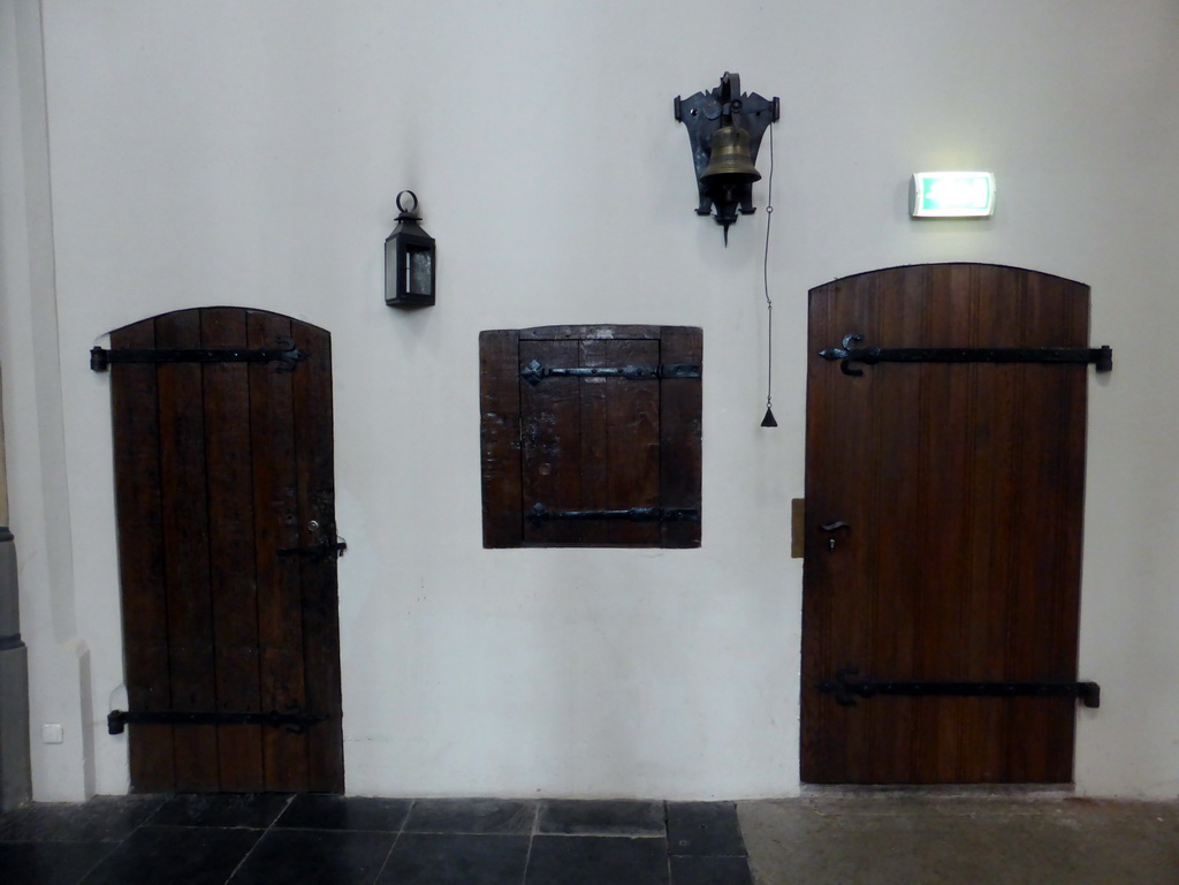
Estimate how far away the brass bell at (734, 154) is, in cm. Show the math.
Endpoints: (701, 174), (760, 174)
Actual span ≈ 18.7 cm
Apparent span = 760 - 701 = 59 px
Focal length ≈ 730 px
Depth = focal length × actual span / apparent span = 730 × 18.7 / 59 = 231.4 cm
